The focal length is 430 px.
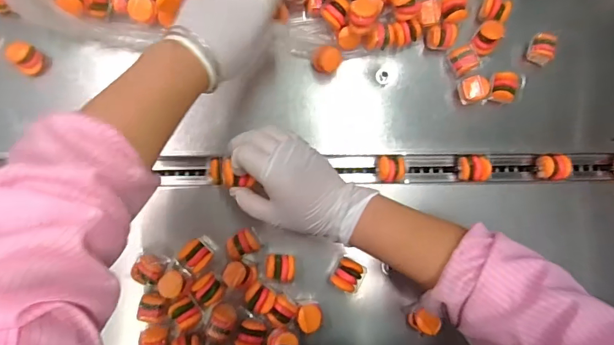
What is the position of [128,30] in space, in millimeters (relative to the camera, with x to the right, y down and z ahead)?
(-207, -165, 497)

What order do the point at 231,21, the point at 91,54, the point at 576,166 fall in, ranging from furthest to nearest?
the point at 576,166 > the point at 91,54 > the point at 231,21

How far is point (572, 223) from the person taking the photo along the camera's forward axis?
78.1cm

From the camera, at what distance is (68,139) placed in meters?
0.30

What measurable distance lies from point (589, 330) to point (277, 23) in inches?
15.03

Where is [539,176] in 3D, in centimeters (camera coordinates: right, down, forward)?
(29.3, 0.5, 53.7)

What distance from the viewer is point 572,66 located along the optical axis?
0.83 m

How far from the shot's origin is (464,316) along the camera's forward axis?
0.38 meters

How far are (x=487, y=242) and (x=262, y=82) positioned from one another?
1.041 feet

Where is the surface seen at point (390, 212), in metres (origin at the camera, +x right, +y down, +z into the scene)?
(0.079, 0.038, 0.408)

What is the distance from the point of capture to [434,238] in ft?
1.27

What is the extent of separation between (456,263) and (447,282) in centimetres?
1.9

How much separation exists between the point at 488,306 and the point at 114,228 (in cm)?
30.7

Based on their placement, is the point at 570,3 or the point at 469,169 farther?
the point at 570,3

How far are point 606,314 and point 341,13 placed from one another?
38.2cm

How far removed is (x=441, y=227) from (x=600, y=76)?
58.7 cm

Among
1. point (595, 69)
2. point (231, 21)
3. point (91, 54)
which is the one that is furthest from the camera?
point (595, 69)

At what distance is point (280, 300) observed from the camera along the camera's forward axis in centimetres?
47.9

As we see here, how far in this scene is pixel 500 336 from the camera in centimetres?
36.2

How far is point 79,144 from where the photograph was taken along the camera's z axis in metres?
0.30

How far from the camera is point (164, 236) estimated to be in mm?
504

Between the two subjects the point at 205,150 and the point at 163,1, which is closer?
the point at 163,1

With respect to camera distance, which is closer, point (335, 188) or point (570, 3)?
point (335, 188)
